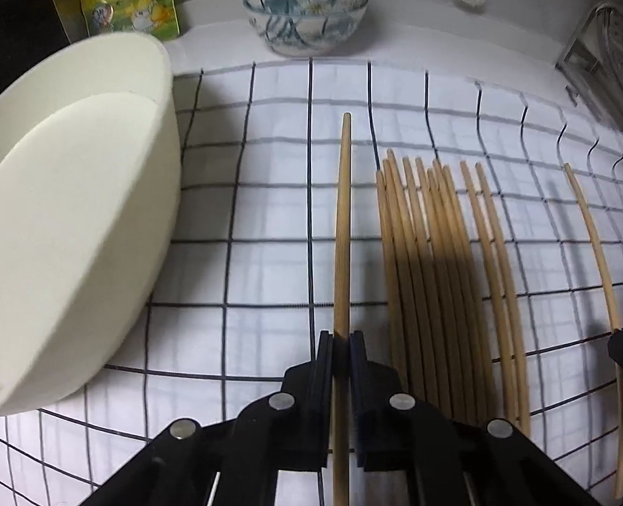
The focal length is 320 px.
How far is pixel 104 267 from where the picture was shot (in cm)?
10.2

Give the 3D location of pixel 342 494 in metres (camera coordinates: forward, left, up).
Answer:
(0.100, -0.010, -0.097)

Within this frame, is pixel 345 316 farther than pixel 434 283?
No

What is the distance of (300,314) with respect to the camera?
0.552 feet

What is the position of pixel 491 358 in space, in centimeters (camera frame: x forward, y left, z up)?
(15.6, -10.3, -6.1)

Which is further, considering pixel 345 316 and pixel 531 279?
pixel 531 279

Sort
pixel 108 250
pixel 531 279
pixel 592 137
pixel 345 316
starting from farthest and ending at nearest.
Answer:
pixel 592 137
pixel 531 279
pixel 345 316
pixel 108 250

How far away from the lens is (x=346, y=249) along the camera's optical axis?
0.144 meters

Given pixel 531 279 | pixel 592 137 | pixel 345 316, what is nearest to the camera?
pixel 345 316

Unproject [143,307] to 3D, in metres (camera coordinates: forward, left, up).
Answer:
(0.167, 0.100, -0.031)

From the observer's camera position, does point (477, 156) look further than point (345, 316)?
Yes

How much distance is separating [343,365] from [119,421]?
0.139 metres

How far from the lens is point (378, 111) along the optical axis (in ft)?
0.753

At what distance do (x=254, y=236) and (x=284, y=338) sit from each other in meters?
0.063

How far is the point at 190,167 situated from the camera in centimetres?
20.8

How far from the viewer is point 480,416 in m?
0.141

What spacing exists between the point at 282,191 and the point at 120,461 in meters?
0.197

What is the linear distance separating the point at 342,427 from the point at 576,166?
1.034 ft

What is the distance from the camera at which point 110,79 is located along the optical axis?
206 millimetres

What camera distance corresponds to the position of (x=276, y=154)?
21.2 cm

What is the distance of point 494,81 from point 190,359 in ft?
1.273

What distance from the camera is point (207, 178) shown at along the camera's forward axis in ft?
0.666

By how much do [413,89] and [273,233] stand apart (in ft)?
0.536
